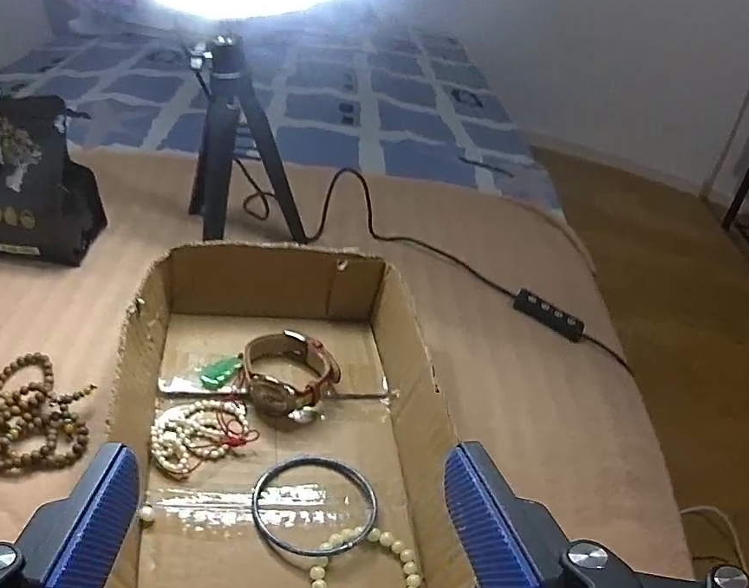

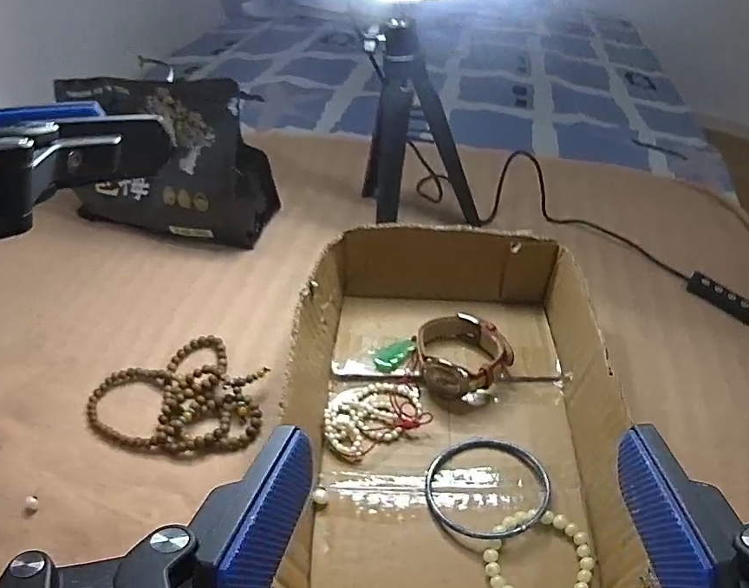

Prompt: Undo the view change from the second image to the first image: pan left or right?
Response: left

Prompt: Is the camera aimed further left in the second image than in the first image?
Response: yes

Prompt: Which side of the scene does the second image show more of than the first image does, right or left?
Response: left

